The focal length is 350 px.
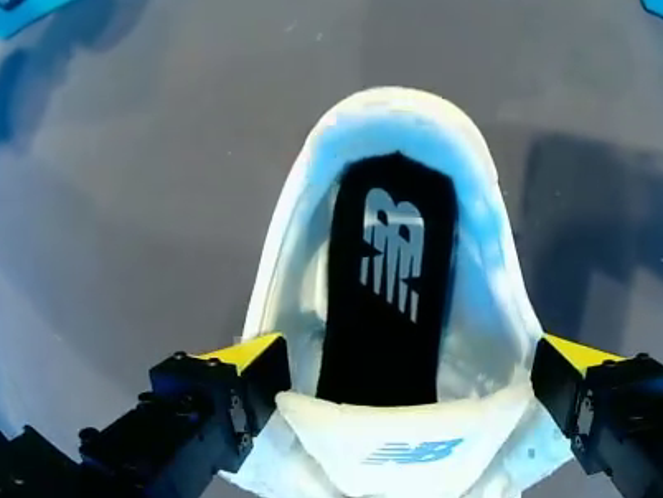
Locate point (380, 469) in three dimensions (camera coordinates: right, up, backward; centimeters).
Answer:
(1.2, -7.5, -10.0)

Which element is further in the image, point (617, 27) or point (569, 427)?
point (617, 27)

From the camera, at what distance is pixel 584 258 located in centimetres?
18.2

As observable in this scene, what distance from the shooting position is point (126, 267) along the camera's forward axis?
0.699 feet

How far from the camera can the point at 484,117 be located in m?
0.19

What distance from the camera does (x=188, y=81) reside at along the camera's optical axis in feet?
0.67

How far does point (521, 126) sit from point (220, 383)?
21.1cm

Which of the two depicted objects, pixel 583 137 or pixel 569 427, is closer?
pixel 569 427

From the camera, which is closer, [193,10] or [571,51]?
[571,51]

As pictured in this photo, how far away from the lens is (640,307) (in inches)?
6.97

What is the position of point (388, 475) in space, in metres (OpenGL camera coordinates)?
(0.014, -0.079, -0.101)

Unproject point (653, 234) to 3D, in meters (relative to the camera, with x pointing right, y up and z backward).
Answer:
(0.234, 0.004, -0.174)

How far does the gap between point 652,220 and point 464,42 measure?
0.19 meters

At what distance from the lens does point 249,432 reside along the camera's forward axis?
0.284ft

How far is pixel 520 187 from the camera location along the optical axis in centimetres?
18.5

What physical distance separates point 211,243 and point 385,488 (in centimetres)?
16.1

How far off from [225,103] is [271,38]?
52 millimetres

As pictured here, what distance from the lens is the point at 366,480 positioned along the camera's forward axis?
0.10 meters

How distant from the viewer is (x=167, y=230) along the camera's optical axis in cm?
20.8

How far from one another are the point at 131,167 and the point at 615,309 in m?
0.35

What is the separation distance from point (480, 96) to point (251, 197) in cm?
15.4
